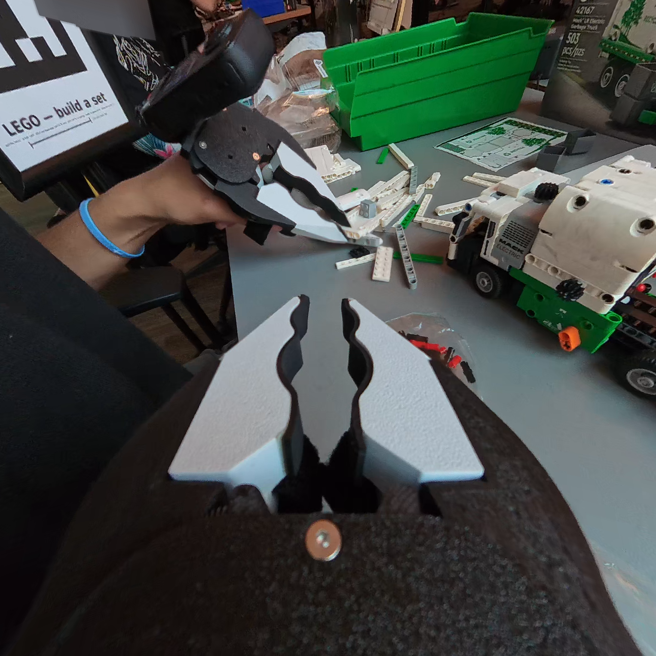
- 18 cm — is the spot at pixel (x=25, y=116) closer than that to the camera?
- No.
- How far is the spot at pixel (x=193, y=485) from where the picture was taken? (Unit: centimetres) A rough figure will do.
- 6 cm.
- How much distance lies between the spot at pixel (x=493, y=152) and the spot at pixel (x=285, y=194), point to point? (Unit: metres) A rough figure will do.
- 0.33 m.
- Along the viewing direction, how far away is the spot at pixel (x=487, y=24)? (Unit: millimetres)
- 514 mm.
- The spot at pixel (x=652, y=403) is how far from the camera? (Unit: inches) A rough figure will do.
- 7 in.
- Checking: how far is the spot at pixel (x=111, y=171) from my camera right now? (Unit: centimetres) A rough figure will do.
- 74 cm.
